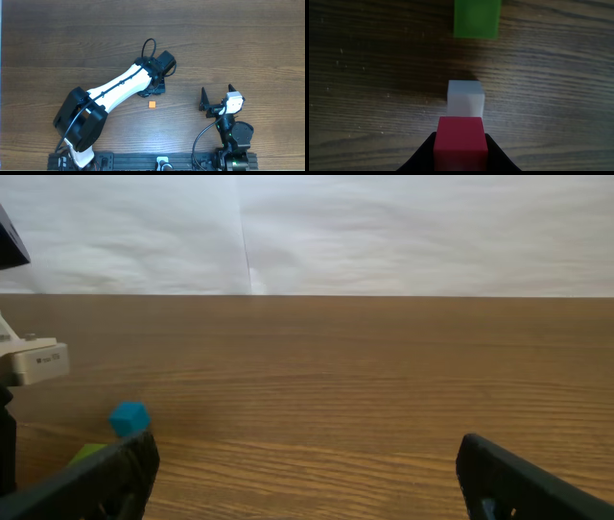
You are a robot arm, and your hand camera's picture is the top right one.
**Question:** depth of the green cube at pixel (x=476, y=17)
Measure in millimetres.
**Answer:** 85 millimetres

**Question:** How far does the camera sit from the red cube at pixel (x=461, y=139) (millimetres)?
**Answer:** 77 millimetres

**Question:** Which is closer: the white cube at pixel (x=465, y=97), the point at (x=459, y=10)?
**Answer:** the point at (x=459, y=10)

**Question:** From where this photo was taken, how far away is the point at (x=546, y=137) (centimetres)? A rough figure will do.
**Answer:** 15 centimetres

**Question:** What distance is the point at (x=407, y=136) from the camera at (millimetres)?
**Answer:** 150 millimetres

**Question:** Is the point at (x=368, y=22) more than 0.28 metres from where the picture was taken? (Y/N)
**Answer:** N

